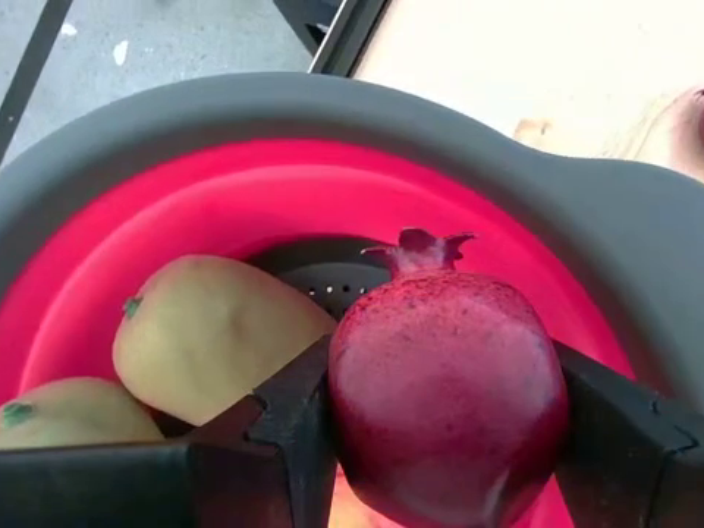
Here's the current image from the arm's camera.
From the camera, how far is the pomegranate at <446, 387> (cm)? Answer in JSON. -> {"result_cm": 7.5}
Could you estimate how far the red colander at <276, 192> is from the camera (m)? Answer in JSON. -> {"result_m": 0.133}
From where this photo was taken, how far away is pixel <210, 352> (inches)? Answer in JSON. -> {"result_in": 4.8}
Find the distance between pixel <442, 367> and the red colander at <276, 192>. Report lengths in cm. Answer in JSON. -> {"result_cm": 7.7}
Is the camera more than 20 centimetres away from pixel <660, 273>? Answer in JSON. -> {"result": false}
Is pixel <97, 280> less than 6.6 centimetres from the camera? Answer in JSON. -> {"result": false}
